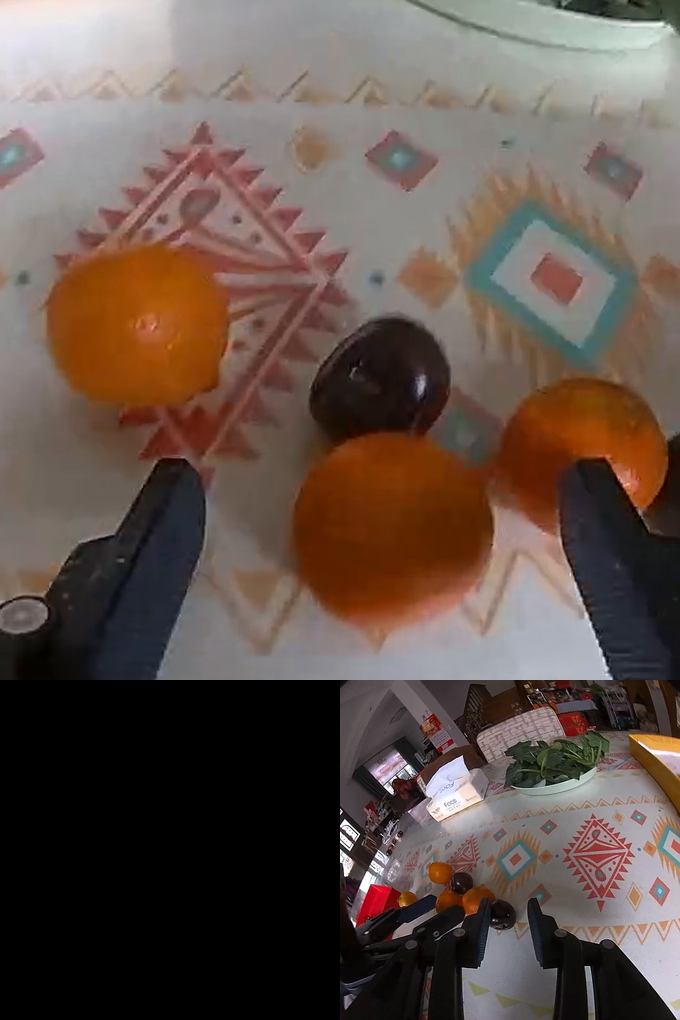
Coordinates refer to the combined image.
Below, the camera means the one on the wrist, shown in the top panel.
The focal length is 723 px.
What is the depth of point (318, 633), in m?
0.121
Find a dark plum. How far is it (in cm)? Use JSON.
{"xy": [377, 378], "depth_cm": 12.9}
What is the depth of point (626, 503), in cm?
9.9
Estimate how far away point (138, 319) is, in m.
0.121
